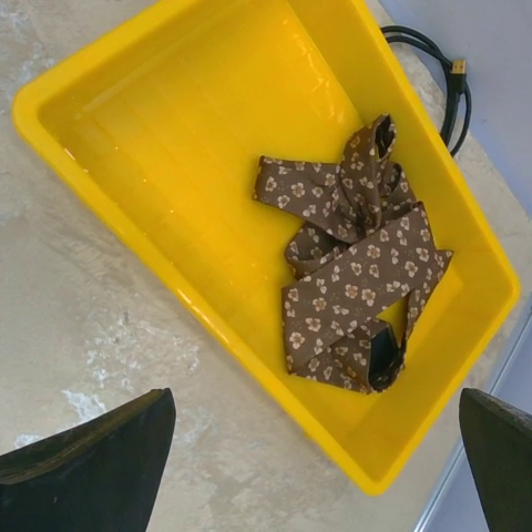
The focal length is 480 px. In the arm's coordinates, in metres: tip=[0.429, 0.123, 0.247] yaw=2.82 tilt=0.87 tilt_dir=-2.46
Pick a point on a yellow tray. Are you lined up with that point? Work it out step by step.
Yellow tray: at (222, 82)
Going straight down, the gripper lands at: (140, 313)
Offset right in the image ≈ 0.061 m
Offset up in the image ≈ 0.172 m
Image right, in the arm's axes = (cos(yaw), sin(yaw)) = (cos(2.82), sin(2.82)) = (-0.949, 0.316)
Image up, in the arm's axes = (-sin(yaw), cos(yaw)) = (-0.316, -0.949)
Move = offset right · image right + offset up · image up = 0.061 · (-0.949, 0.316) + 0.172 · (-0.316, -0.949) = (-0.112, -0.144) m
New position = tip + move = (0.429, 0.123) + (-0.112, -0.144) = (0.317, -0.021) m
Length of the move = √((-0.112)² + (-0.144)²) = 0.182 m
Lined up (within 0.02 m)? 0.182 ≥ 0.02, so no
